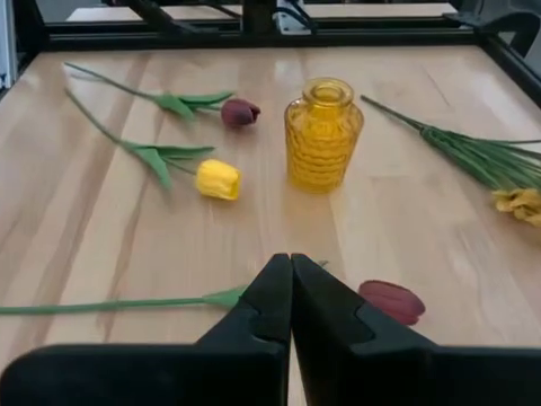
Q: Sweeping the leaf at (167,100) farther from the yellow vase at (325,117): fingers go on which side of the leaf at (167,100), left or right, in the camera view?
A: right
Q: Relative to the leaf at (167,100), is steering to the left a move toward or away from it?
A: toward
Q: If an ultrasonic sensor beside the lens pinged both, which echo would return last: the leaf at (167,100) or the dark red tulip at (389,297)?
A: the leaf
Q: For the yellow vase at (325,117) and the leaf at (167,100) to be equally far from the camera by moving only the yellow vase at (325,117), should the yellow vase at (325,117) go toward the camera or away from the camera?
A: away from the camera
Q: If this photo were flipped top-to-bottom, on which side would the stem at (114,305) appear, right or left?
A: left
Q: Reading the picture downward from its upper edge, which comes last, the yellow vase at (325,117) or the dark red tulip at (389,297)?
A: the dark red tulip
